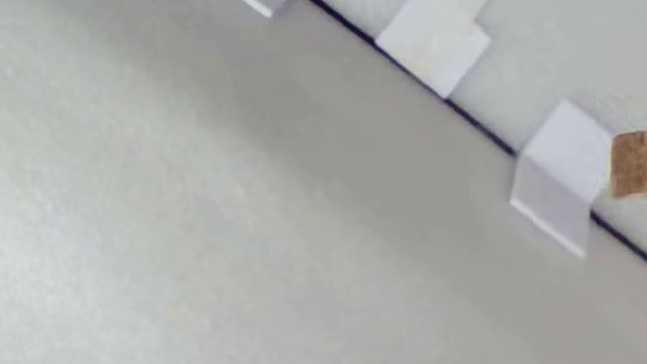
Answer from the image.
When the point at column 170, row 301 and the point at column 356, row 176 are compared by distance to the camera, the closer is the point at column 170, row 301.
As far as I can tell, the point at column 347, row 167 is 51.2 cm from the camera.
The distance from the camera to the point at column 483, row 163 is 57.9 cm.
The point at column 347, row 167 lies at a distance from the point at column 356, row 176 of about 0.9 cm.
The direct distance between the point at column 154, row 272 and the point at column 94, row 96 works out to 11.6 cm.
